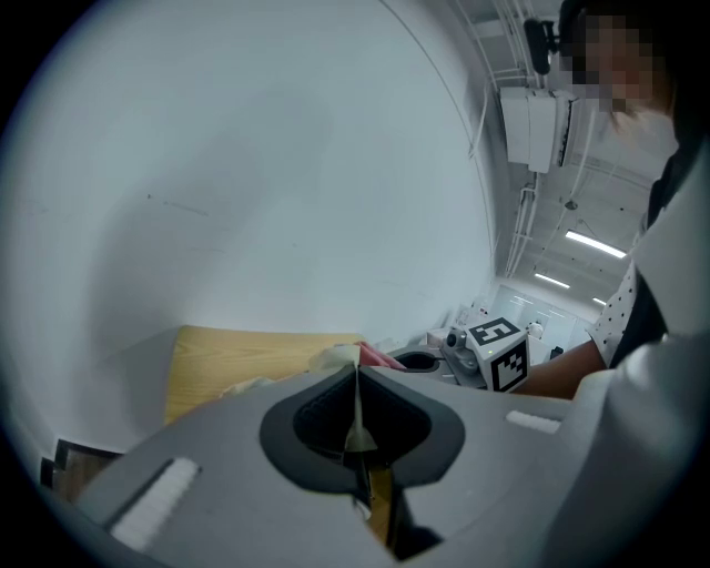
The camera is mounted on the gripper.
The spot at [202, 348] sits 10 in from the camera.
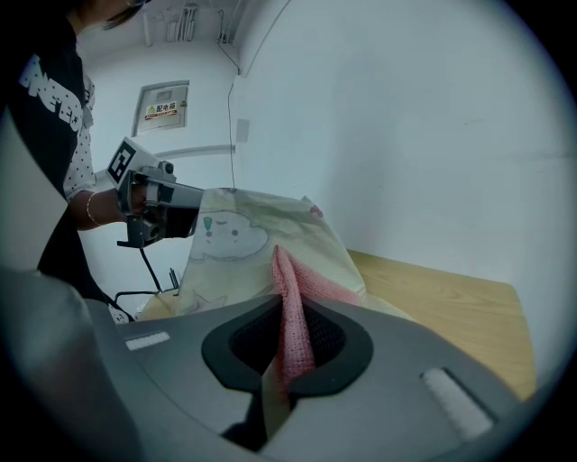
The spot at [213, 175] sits 38 in from the camera.
